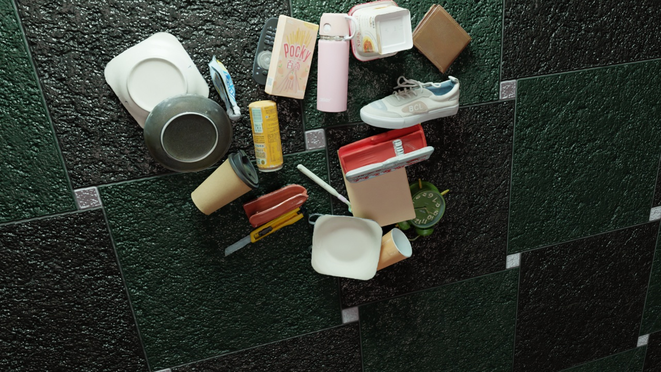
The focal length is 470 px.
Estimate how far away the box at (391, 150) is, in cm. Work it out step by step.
Edge pixels: (341, 167), (425, 139)
Real size across the view ≈ 19.7 cm
Apparent size = √((425 - 341)² + (167 - 139)²) = 89 px
Depth = focal length × real size / apparent size = 470 × 19.7 / 89 = 104.0 cm
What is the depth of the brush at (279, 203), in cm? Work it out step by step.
Edge pixels: (247, 217), (306, 189)
Real size across the view ≈ 14.7 cm
Apparent size = √((306 - 247)² + (217 - 189)²) = 65 px
Depth = focal length × real size / apparent size = 470 × 14.7 / 65 = 106.3 cm
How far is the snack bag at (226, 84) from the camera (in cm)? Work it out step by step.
Edge pixels: (213, 55), (239, 118)
Real size across the view ≈ 12.9 cm
Apparent size = √((239 - 213)² + (118 - 55)²) = 68 px
Depth = focal length × real size / apparent size = 470 × 12.9 / 68 = 89.2 cm
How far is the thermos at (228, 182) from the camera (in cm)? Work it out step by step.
Edge pixels: (192, 200), (253, 166)
Real size across the view ≈ 15.2 cm
Apparent size = √((253 - 192)² + (200 - 166)²) = 70 px
Depth = focal length × real size / apparent size = 470 × 15.2 / 70 = 102.1 cm
